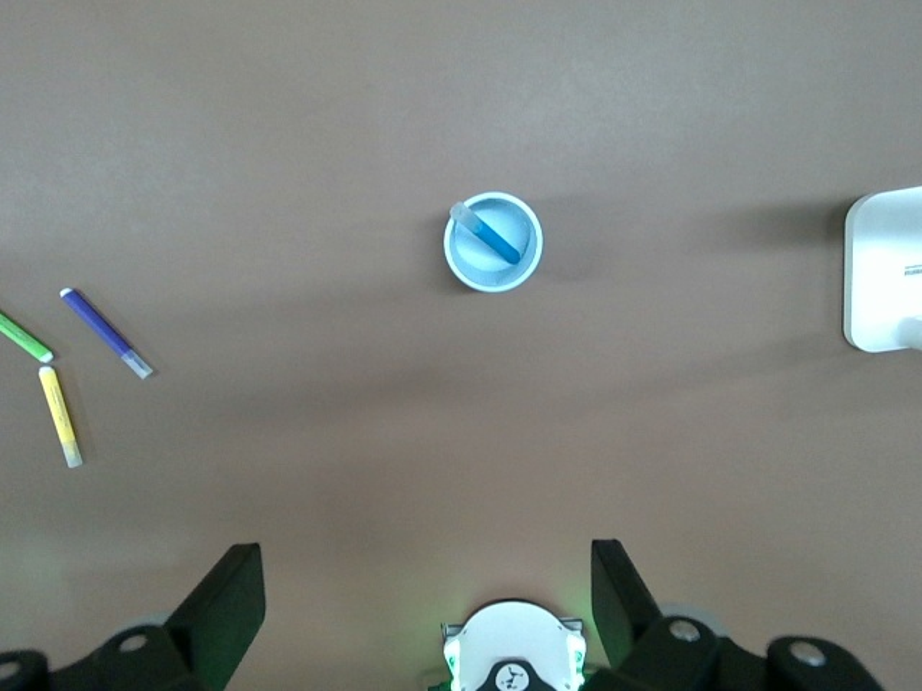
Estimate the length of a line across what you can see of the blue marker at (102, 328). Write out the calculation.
Actual span ≈ 13.4 cm
Edges: (63, 289), (148, 374)
Span in pixels = √((148 − 63)² + (374 − 289)²) = 120 px
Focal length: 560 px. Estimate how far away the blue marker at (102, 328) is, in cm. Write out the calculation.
Depth = focal length × actual span ÷ span in pixels = 560 × 13.4 ÷ 120 = 62.5 cm
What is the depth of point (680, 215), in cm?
58.4
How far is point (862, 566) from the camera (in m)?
0.687
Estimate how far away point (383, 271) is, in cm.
61.8
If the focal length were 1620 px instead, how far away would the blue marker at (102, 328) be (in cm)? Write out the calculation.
Depth = focal length × actual span ÷ span in pixels = 1620 × 13.4 ÷ 120 = 180.9 cm
